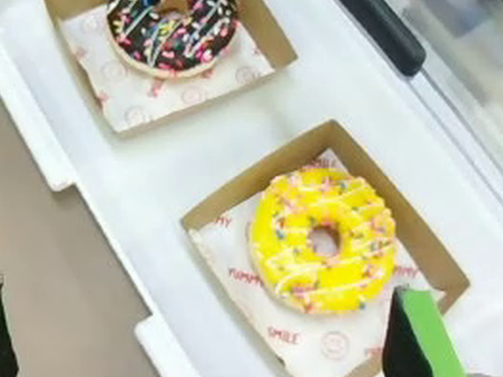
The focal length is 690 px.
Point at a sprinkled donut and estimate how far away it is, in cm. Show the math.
Position in the image: (173, 8)
Edge pixels: (108, 17), (238, 17)
Apparent size = 238 - 108 = 130 px
Real size ≈ 9.1 cm
Depth = focal length * real size / apparent size = 690 * 9.1 / 130 = 48.3 cm
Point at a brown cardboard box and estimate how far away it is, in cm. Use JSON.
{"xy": [427, 251], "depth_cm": 42.1}
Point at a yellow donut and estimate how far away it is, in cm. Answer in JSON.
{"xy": [312, 199], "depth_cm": 41.9}
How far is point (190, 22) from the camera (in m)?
0.478
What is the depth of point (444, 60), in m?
0.292
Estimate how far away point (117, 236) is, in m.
0.431
